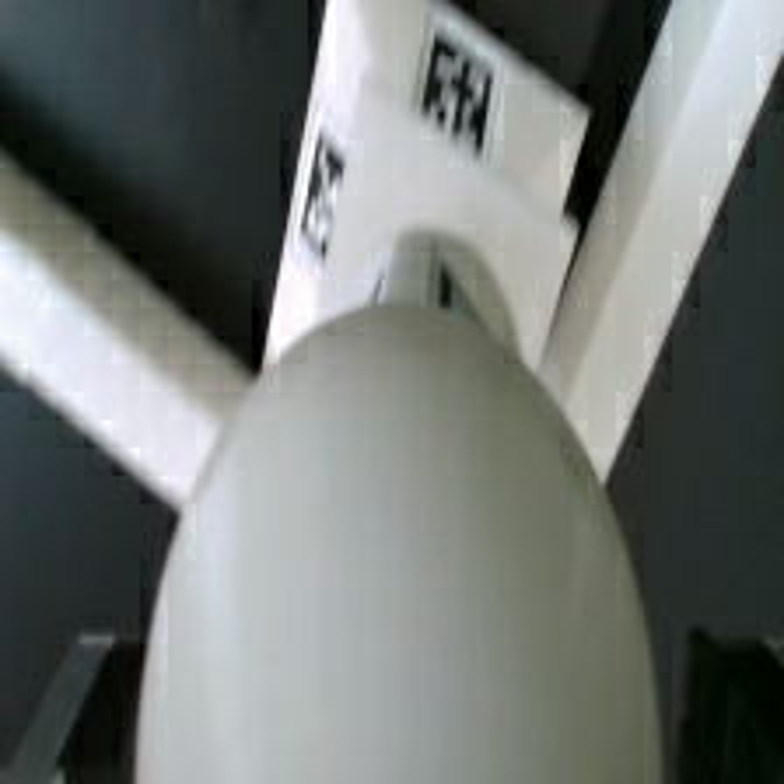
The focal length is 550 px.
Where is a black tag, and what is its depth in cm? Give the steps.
Pixel: (460, 89)
Opposite edges: (424, 87), (486, 97)
Span in the image = √((486 − 424)² + (97 − 87)²) = 63 px
Actual span ≈ 1.9 cm
Depth = focal length × actual span ÷ span in the image = 550 × 1.9 ÷ 63 = 16.6 cm
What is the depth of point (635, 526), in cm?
22.3
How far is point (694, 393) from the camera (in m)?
0.213
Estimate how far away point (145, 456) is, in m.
0.175
